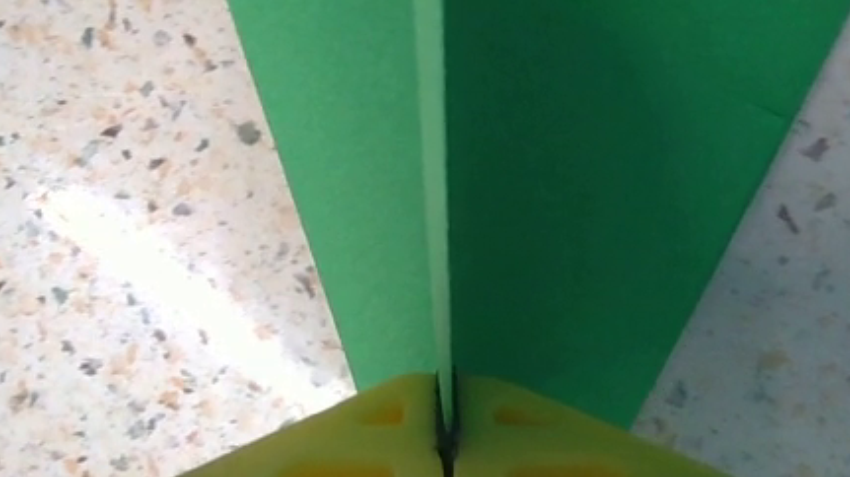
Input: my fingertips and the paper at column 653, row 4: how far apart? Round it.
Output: Distance from the claw tips to the paper at column 653, row 4 is estimated at 6cm.
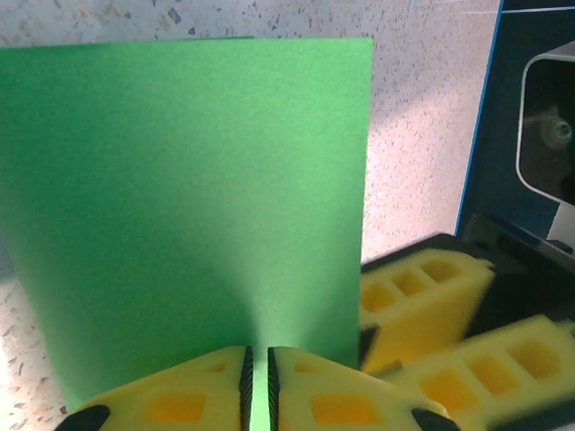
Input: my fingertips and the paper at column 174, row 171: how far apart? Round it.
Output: Distance from the claw tips to the paper at column 174, row 171 is estimated at 5cm.
